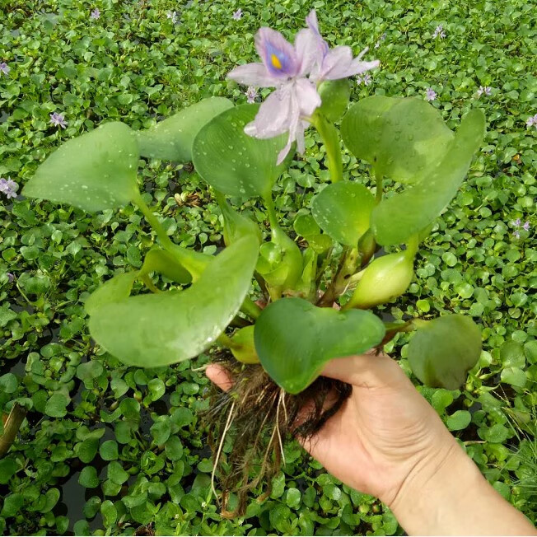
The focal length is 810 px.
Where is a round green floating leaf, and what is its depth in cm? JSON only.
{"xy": [178, 313], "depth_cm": 49.7}
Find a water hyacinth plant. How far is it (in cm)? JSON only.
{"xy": [277, 267], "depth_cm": 63.6}
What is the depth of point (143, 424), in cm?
85.5
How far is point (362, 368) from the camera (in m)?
0.633
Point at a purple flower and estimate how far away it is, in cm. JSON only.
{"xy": [293, 80], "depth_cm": 52.3}
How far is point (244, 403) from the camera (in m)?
0.710
